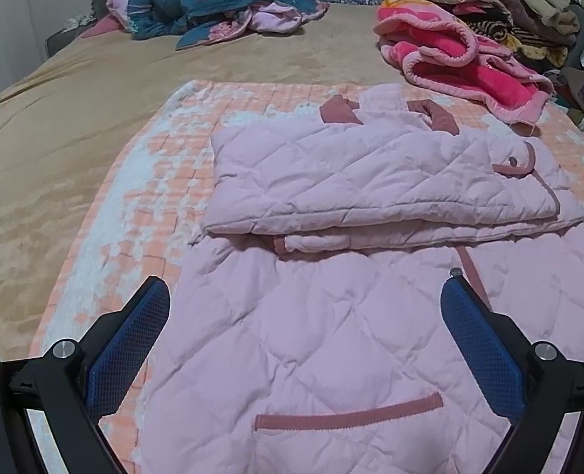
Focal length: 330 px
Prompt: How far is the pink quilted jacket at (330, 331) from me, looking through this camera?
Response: 10.8 in

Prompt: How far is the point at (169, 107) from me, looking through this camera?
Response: 23.6 in

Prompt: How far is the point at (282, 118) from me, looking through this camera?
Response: 22.2 in

